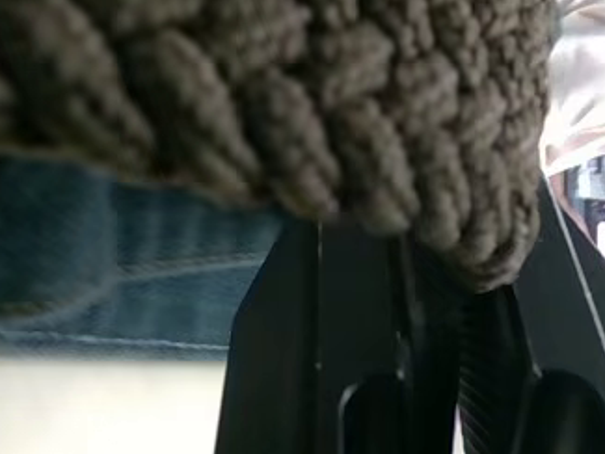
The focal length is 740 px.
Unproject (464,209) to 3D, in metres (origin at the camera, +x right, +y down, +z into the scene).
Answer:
(0.013, -0.001, 0.058)

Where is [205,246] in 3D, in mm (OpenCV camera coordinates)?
(-26, 5, 199)

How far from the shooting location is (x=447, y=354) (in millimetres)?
69

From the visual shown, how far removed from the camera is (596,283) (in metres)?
0.067

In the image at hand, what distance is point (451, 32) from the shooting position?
0.059 m

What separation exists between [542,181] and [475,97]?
0.060 feet

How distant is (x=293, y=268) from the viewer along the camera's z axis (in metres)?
0.069

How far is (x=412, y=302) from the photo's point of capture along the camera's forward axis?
6.7 cm

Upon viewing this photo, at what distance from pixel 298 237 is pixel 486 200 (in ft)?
0.065

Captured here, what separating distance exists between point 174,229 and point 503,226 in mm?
137

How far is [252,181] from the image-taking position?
0.056 m

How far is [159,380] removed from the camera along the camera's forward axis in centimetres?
20.6

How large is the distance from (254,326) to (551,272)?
0.089 feet

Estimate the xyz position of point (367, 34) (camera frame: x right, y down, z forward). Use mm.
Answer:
(5, -15, 56)

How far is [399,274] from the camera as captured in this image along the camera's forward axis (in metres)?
0.068

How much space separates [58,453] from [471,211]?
0.473 feet

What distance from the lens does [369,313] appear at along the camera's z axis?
0.065 m
